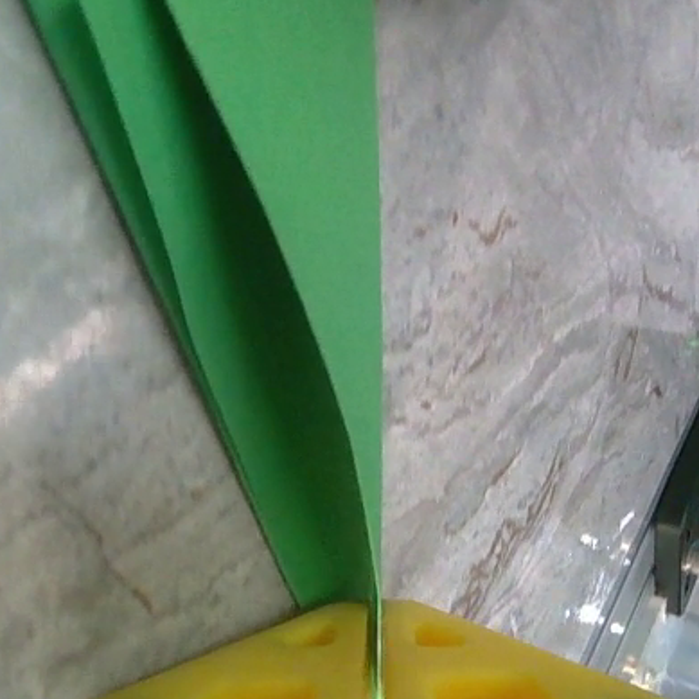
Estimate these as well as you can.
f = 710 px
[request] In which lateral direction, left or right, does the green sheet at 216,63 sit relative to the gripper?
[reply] left
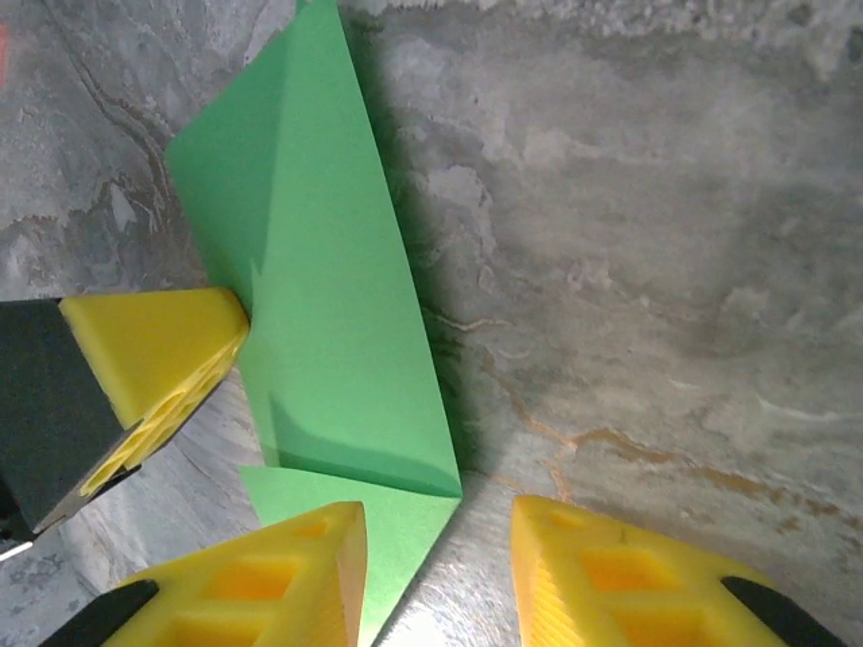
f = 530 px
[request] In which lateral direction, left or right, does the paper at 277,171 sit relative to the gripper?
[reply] left
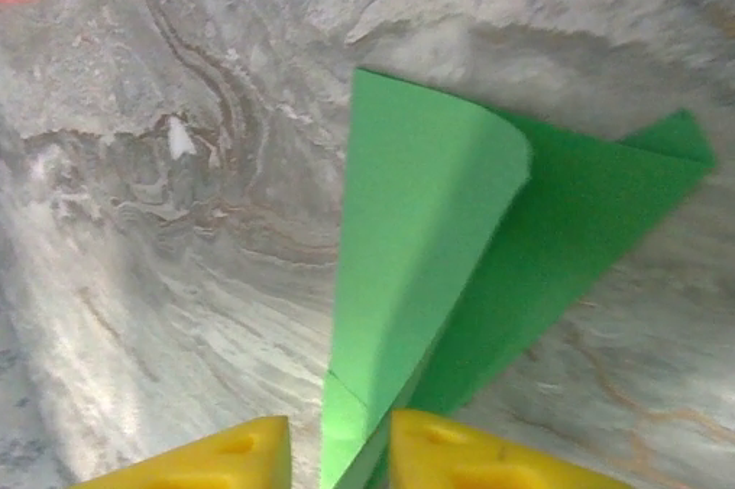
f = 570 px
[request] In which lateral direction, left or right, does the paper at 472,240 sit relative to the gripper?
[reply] right
